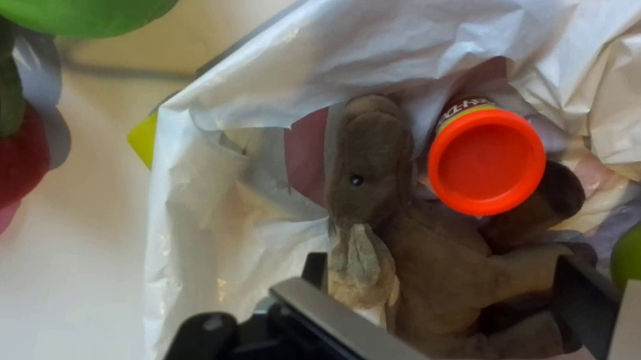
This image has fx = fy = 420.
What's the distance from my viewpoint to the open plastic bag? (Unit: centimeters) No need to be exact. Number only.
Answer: 19
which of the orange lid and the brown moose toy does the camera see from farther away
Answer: brown moose toy
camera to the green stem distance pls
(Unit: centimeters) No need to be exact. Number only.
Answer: 20
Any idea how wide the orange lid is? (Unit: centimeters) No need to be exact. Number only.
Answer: 5
